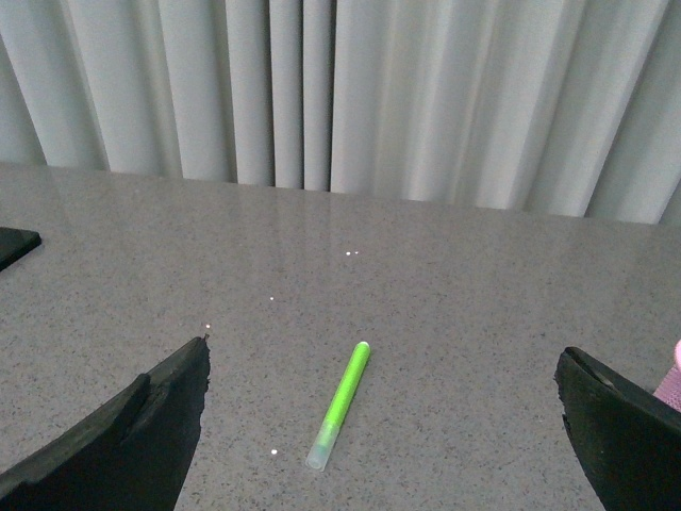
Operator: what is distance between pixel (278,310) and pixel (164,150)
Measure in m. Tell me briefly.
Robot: Straight-line distance, pixel (278,310) to pixel (164,150): 0.480 metres.
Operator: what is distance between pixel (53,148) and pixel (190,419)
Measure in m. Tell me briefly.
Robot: Straight-line distance, pixel (53,148) to pixel (190,419): 0.889 metres.
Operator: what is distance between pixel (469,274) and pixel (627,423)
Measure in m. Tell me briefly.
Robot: Straight-line distance, pixel (469,274) to pixel (627,423): 0.479 metres.
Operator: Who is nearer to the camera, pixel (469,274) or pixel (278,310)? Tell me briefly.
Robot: In the comparison between pixel (469,274) and pixel (278,310), the closer to the camera is pixel (278,310).
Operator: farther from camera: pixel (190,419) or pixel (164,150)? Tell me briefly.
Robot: When pixel (190,419) and pixel (164,150) are compared by camera distance, the farther is pixel (164,150).
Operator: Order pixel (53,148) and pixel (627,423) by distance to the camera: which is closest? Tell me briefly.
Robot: Of pixel (53,148) and pixel (627,423), the shallower in depth is pixel (627,423).
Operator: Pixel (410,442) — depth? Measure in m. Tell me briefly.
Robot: From the viewpoint of this photo, pixel (410,442) is 0.337 metres away.
